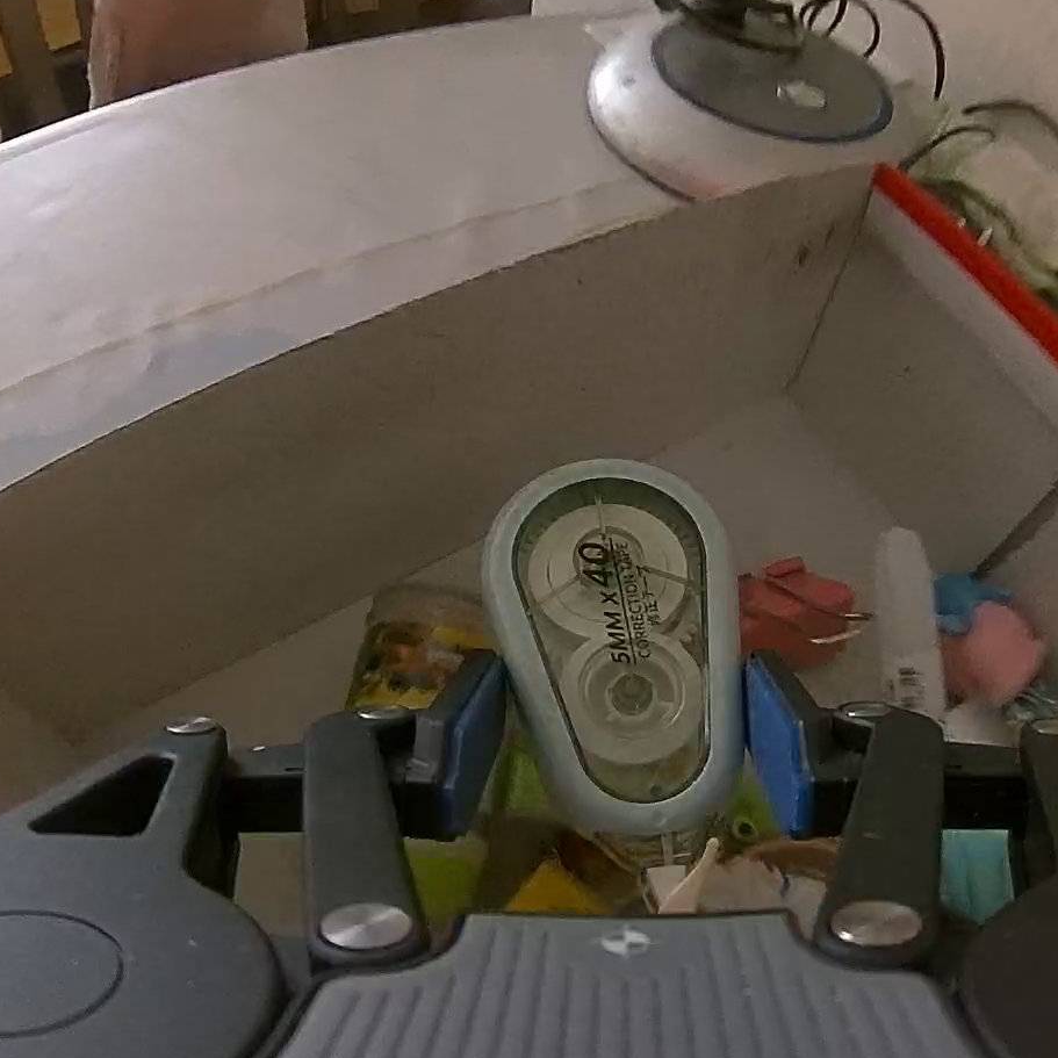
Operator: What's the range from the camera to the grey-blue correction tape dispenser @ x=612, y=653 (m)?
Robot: 0.144 metres.
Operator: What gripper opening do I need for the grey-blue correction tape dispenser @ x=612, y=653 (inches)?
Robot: 1.5 inches.
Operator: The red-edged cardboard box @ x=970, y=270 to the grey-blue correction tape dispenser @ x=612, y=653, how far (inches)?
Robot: 6.0 inches.
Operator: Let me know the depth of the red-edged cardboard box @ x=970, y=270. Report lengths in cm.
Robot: 22.3 centimetres.
